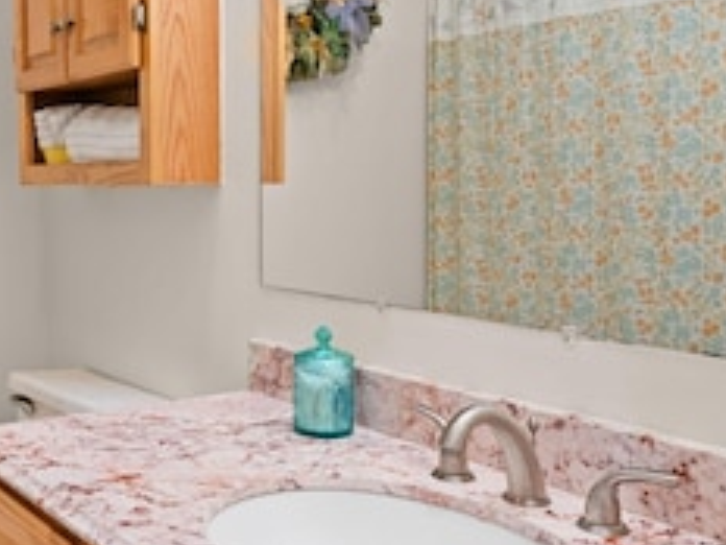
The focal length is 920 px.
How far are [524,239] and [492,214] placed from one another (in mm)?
58

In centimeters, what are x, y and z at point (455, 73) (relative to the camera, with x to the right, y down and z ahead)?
(13, -29, 140)

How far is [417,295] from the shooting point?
1.48m

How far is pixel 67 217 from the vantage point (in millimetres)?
2370

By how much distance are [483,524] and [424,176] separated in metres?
0.52

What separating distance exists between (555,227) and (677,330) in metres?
0.20

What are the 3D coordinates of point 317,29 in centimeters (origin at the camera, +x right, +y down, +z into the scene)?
(-8, -42, 159)

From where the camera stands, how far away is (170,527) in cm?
104

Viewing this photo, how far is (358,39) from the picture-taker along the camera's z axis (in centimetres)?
154

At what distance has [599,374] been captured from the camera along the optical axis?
4.22 ft

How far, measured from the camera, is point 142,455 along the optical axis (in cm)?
130

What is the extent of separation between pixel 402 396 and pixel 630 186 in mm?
473

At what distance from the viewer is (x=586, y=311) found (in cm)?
129

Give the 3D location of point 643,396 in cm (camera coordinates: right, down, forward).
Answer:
(32, 14, 125)

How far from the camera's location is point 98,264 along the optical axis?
2258 mm

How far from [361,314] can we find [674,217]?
547 mm

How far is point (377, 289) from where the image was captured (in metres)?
1.55

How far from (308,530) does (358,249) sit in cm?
50
